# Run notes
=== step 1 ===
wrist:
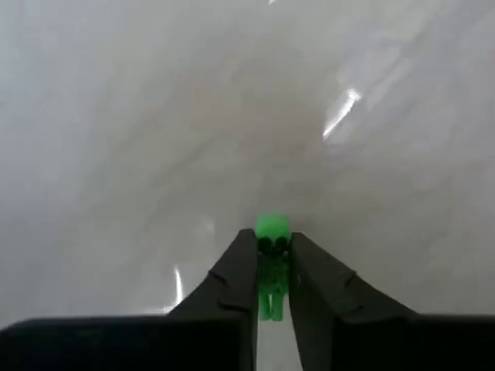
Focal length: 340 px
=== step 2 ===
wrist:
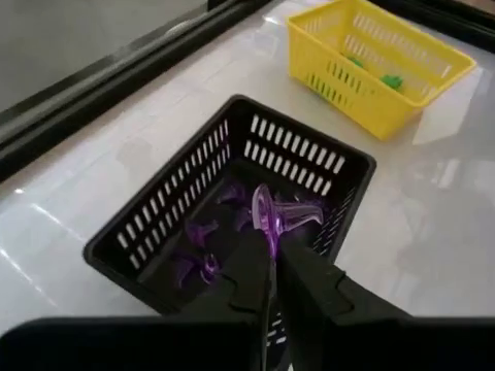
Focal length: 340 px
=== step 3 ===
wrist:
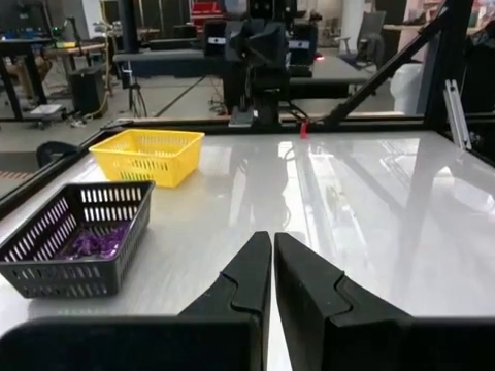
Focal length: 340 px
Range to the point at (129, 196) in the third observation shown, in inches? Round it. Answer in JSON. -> {"estimate_in": 16}
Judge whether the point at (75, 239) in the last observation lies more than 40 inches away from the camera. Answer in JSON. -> {"estimate": false}
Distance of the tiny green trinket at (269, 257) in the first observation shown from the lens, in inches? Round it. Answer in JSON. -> {"estimate_in": 4}
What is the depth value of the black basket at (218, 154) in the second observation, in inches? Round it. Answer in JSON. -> {"estimate_in": 10}
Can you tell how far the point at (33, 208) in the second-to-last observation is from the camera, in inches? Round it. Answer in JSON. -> {"estimate_in": 9}
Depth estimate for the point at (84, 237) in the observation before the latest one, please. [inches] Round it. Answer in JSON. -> {"estimate_in": 9}
